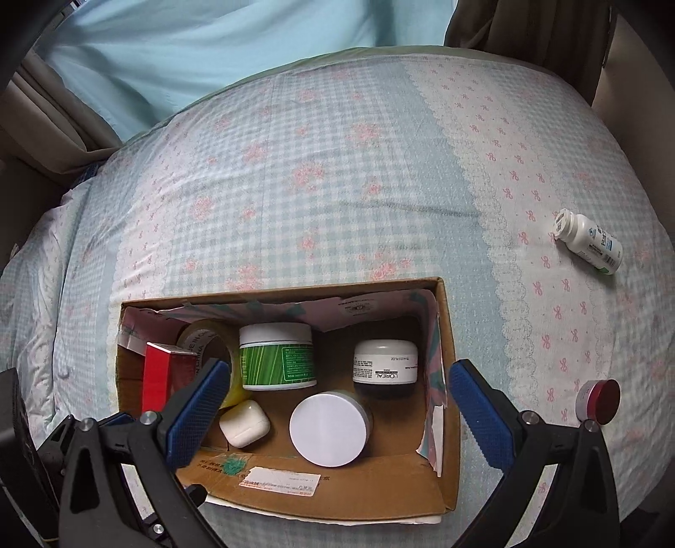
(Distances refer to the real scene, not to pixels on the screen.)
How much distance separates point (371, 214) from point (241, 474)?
0.983ft

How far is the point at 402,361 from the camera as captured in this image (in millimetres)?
193

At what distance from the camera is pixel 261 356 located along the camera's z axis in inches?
7.83

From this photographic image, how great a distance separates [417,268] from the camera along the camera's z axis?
262 millimetres

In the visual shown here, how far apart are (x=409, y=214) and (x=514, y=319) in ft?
0.538

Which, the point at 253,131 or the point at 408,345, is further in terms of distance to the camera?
the point at 253,131

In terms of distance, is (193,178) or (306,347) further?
(193,178)

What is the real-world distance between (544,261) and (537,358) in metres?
0.113

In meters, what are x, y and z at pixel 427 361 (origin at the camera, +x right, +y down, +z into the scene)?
(0.077, 0.062, 0.206)

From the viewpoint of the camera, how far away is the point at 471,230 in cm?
25.8

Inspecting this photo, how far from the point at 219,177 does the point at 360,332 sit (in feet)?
1.039

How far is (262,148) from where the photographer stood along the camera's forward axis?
347 millimetres

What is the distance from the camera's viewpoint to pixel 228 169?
1.154 feet

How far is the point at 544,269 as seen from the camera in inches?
9.03

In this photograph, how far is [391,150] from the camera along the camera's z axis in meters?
0.301

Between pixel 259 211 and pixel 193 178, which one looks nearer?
pixel 259 211

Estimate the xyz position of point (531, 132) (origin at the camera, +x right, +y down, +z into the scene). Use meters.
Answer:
(0.311, -0.250, 0.269)
